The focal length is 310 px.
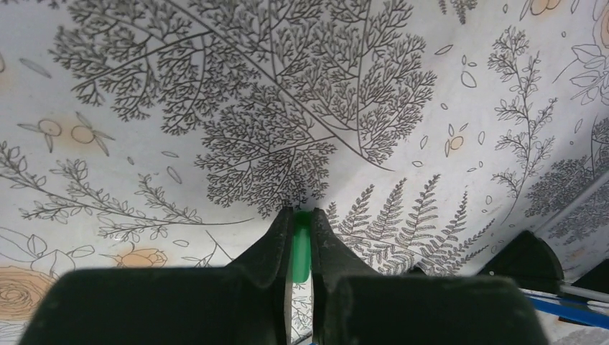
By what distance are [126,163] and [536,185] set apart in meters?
0.223

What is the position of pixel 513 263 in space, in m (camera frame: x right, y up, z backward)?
(0.148, -0.062, -0.218)

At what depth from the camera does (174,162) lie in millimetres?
119

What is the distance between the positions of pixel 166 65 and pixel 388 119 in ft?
0.289

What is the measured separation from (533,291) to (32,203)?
27.1 cm

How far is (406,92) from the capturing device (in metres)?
0.127

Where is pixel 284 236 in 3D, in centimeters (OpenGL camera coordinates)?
(-0.7, -2.0, -10.1)

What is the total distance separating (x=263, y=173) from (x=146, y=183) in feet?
0.153

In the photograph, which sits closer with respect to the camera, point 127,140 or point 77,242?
point 127,140

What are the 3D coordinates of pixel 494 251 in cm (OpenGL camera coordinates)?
(13.8, -5.5, -22.3)

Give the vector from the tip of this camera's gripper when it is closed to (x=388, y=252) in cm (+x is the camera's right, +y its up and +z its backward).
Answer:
(5.3, -2.9, -4.1)

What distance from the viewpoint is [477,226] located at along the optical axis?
0.198 metres

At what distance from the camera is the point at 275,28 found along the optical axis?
0.101m

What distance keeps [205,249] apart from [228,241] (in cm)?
1.2

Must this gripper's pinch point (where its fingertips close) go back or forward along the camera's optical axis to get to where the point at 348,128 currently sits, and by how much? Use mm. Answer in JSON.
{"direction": "back", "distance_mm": 19}

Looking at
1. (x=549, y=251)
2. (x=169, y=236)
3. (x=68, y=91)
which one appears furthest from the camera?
(x=549, y=251)

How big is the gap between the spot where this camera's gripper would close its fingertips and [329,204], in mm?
15

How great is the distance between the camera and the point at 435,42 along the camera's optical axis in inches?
4.62

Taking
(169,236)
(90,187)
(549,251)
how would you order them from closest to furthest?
(90,187) → (169,236) → (549,251)

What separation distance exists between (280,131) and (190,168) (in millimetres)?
39

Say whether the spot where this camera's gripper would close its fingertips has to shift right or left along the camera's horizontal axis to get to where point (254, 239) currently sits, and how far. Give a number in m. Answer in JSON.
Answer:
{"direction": "left", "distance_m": 0.024}

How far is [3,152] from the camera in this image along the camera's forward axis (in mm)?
102

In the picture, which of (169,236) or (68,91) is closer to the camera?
(68,91)

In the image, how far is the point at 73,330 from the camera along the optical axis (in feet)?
0.098

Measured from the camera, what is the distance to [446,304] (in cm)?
3.1

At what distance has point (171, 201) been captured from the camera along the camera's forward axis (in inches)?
5.10

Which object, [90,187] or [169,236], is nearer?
[90,187]
